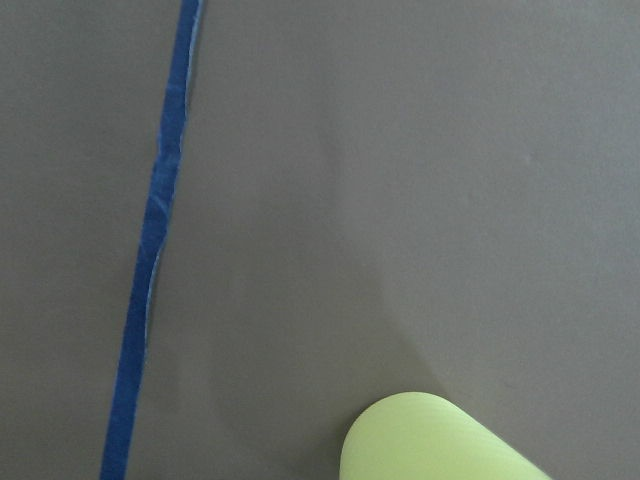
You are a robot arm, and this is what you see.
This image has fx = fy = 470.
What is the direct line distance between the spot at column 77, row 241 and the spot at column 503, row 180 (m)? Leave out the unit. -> 0.171
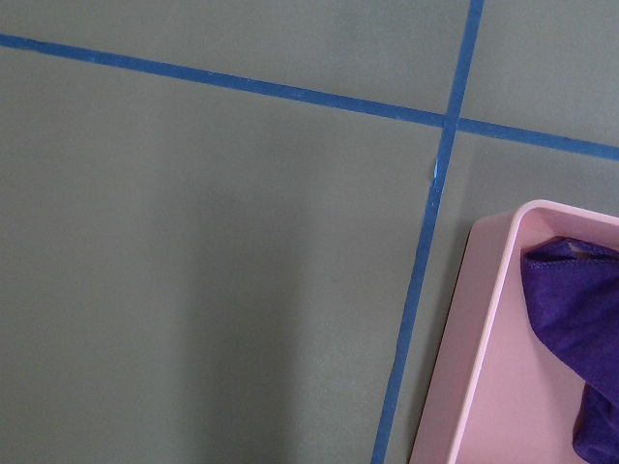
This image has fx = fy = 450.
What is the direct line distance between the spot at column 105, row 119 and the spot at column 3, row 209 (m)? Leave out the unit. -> 0.116
